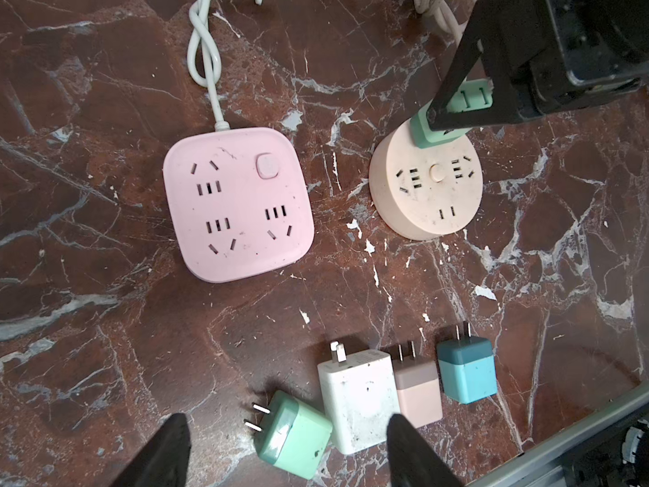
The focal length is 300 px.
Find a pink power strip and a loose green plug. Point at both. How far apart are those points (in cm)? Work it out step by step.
Pink power strip: at (238, 206), depth ≈ 21.4 cm
Loose green plug: at (294, 436), depth ≈ 21.4 cm
Offset across the image ≈ 15.7 cm
Depth offset = 21.4 - 21.4 = 0.0 cm
Distance = sqrt(offset across the image^2 + depth offset^2) = sqrt(15.7^2 + 0.0^2) = 15.7 cm
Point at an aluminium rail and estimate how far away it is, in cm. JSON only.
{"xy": [553, 448], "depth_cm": 30.8}
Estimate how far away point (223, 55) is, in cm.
25.3
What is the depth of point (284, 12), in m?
0.27
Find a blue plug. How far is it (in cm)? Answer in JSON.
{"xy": [468, 370], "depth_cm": 25.9}
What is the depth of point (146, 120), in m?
0.23
